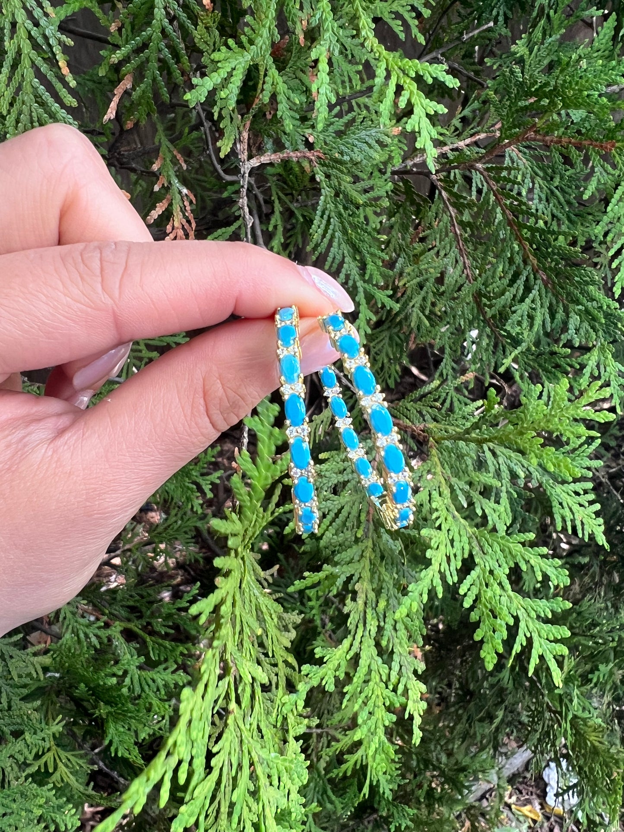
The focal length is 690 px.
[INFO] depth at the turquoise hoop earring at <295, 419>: 128 mm.
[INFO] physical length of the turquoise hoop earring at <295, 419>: 42 mm.
